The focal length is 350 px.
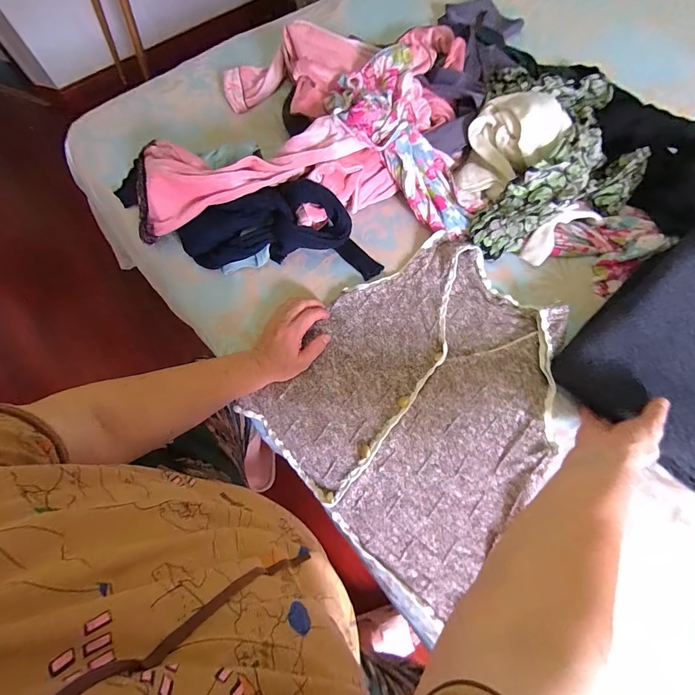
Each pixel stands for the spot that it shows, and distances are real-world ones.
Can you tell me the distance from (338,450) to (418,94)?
0.655 m

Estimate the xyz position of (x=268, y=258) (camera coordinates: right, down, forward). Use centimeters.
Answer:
(-13.6, -15.6, 61.4)

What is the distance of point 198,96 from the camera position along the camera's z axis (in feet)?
2.633

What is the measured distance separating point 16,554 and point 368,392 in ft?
1.301

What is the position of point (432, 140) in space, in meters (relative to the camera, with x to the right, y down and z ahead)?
(0.158, -0.387, 0.654)

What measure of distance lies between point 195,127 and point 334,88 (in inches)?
11.95

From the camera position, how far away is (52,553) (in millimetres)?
210

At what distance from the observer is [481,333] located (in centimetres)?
55.4

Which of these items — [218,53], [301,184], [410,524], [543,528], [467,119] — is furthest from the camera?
[218,53]

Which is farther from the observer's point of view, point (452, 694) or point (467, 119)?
point (467, 119)

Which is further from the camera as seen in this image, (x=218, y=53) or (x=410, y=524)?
(x=218, y=53)

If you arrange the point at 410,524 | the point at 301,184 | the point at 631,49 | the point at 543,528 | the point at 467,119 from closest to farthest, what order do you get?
the point at 543,528 → the point at 410,524 → the point at 301,184 → the point at 467,119 → the point at 631,49

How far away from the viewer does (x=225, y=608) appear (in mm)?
243

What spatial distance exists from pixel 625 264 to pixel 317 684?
0.671m

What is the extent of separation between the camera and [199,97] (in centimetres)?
80.2

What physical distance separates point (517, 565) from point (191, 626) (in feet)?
0.840

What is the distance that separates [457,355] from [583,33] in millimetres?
1122

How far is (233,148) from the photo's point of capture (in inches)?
24.08

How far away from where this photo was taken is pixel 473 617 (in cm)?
28.8

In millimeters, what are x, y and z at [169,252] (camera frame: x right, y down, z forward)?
(-546, -293, 1092)

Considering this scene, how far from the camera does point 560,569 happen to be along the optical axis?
11.22 inches

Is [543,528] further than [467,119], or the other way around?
[467,119]

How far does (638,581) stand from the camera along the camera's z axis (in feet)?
1.472
